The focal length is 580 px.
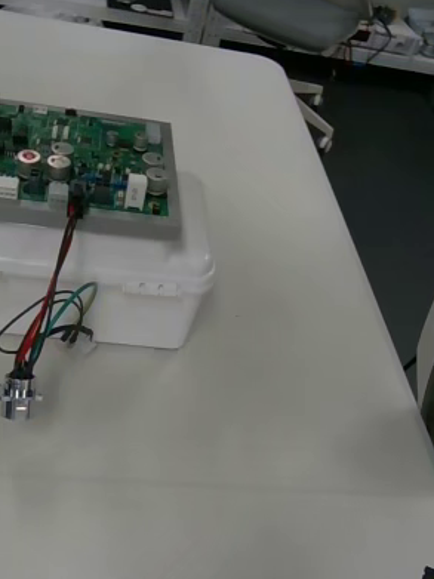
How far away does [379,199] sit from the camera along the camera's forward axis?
2.27 meters

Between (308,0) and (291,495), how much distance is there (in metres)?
2.25

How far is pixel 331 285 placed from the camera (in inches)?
27.06

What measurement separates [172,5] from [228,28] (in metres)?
0.29

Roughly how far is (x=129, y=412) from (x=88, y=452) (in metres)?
0.05

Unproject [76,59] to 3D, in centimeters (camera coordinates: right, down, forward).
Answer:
(-23.4, -38.1, 97.3)

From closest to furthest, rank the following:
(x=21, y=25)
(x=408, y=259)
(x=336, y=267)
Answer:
1. (x=336, y=267)
2. (x=21, y=25)
3. (x=408, y=259)

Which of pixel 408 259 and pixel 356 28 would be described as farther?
pixel 356 28

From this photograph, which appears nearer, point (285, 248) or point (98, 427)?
point (98, 427)

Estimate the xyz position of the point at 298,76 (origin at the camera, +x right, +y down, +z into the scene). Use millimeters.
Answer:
(389, -1029, 2915)

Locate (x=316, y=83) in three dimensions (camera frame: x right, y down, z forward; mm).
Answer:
(479, -1001, 2943)

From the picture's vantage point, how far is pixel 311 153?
92.1 centimetres

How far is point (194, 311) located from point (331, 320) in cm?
20.0

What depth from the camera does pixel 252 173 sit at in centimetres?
82.9

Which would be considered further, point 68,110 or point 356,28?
point 356,28

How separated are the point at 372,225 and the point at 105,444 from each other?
5.925 feet

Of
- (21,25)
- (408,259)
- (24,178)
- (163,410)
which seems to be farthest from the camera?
(408,259)

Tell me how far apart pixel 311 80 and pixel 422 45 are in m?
0.60

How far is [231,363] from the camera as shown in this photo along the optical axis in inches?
21.98

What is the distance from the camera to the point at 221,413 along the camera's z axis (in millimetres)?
509

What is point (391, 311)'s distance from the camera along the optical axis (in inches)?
70.22

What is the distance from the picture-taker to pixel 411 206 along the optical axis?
228.7cm

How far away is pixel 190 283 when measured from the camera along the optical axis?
47.6 centimetres
